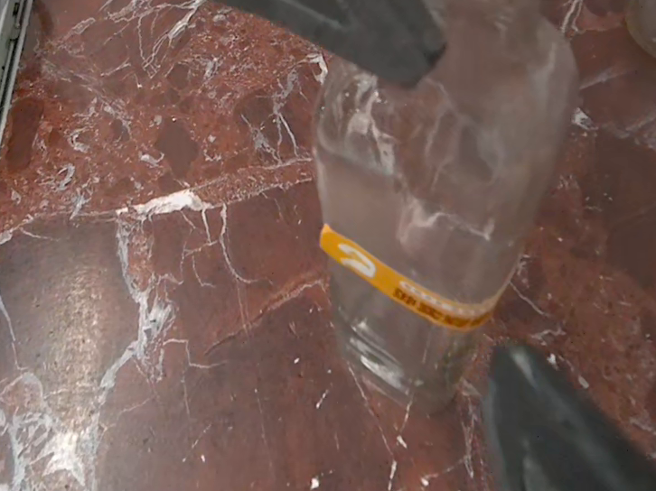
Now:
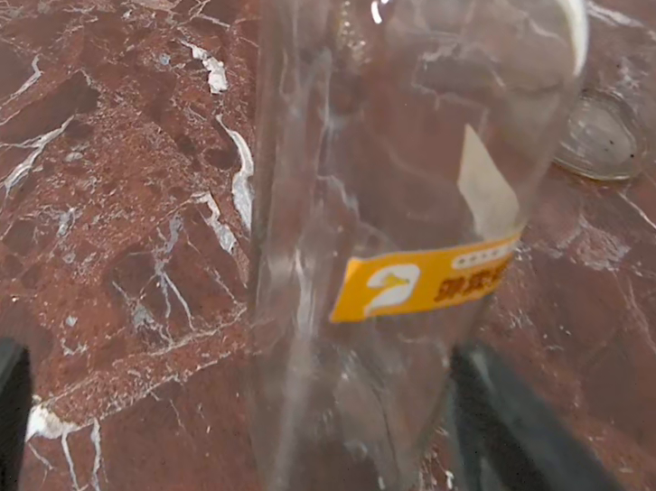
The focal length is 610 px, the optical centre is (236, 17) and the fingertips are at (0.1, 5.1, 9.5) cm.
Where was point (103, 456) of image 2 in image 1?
[227, 226]
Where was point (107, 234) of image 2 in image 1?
[239, 80]
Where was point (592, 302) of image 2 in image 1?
[643, 178]
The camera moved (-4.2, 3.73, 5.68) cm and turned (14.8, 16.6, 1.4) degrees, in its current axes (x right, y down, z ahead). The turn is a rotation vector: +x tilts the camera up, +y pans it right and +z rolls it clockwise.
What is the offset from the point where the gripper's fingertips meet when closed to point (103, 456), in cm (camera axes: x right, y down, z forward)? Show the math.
In image 1: (227, 226)
Lens distortion: small
Without the rotation = (227, 226) rotated by (-14.8, -16.6, -1.4) degrees = (37, 445)
Shift in x = 37 − 103 = -66 px
Pixels from centre = 37 − 236 = -199 px
Depth = (focal length × move right − pixels from centre × move ahead) / shift = (610 × (-4.2) − (-199) × 5.68) / (-66) = (-2562 − (-1130.32)) / (-66) = -1431.68 / (-66) = 21.7 cm
Right of the camera ≈ -4.7 cm
Down from the camera ≈ 14.6 cm
Offset = (right, down, depth) − fingertips = (-4.7, 14.6, 21.7) − (0.1, 5.1, 9.5) = (-4.8, 9.5, 12.2) cm
Would the fingertips close on that exact spot? no
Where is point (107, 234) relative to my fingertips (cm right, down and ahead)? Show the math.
In image 1: (239, 80)
Lens distortion: small
Without the rotation = (239, 80) rotated by (-14.8, -16.6, -1.4) degrees = (54, 257)
Shift in x = 54 − 107 = -53 px
Pixels from centre = 54 − 236 = -182 px
Depth = (focal length × move right − pixels from centre × move ahead) / shift = (610 × (-4.2) − (-182) × 5.68) / (-53) = (-2562 − (-1033.76)) / (-53) = -1528.24 / (-53) = 28.8 cm
Right of the camera ≈ -6.1 cm
Down from the camera ≈ 9.6 cm
Offset = (right, down, depth) − fingertips = (-6.1, 9.6, 28.8) − (0.1, 5.1, 9.5) = (-6.2, 4.5, 19.3) cm
Would the fingertips close on that exact spot? no
